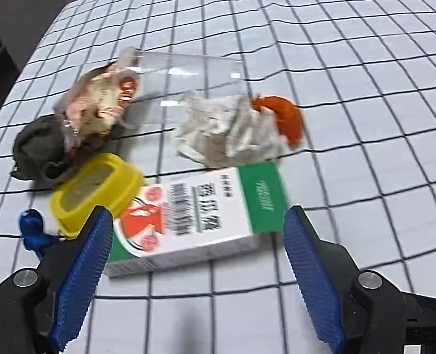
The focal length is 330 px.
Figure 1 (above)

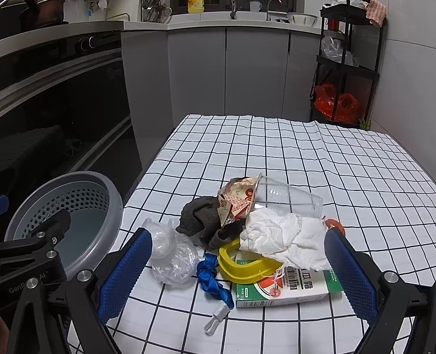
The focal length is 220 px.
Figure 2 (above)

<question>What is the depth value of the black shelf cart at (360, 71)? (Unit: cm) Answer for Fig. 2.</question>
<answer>The black shelf cart at (360, 71) sits about 68.9 cm away.</answer>
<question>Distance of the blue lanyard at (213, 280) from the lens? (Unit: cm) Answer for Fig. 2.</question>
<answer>20.7 cm or so.</answer>
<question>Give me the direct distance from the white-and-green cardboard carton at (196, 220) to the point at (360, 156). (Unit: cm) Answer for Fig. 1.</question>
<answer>I'd say 12.7 cm.</answer>
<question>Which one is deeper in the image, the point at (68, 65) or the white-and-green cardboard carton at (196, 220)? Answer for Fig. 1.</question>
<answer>the point at (68, 65)</answer>
